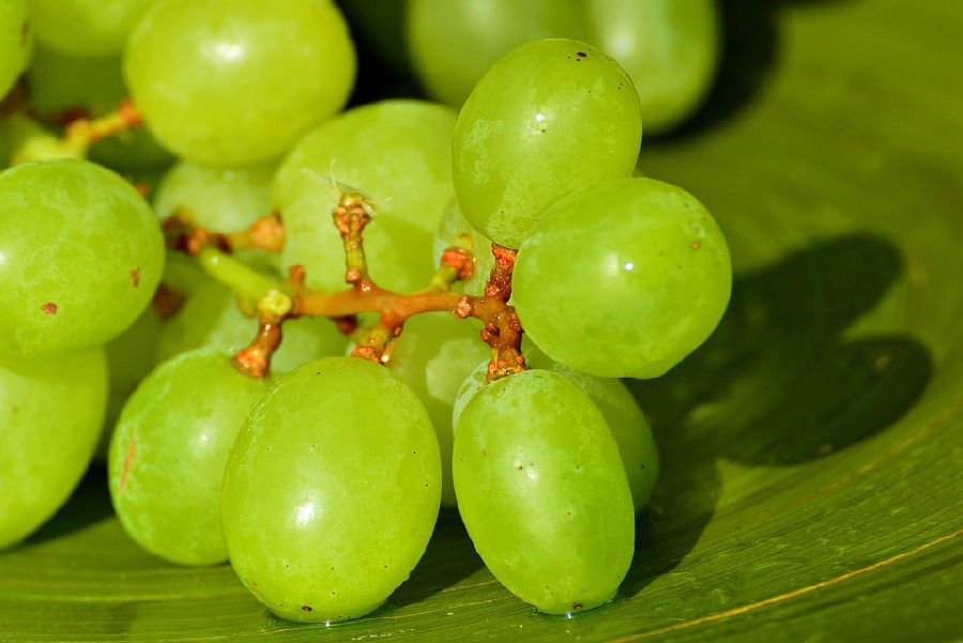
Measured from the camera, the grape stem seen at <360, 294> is 15cm away.
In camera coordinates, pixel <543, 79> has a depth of 13cm.
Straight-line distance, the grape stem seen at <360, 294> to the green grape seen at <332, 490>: 2cm.
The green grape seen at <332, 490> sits 13cm from the camera.
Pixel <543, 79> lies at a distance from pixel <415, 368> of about 3cm.
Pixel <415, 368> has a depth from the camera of 15cm.
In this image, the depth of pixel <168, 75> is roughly 16cm.
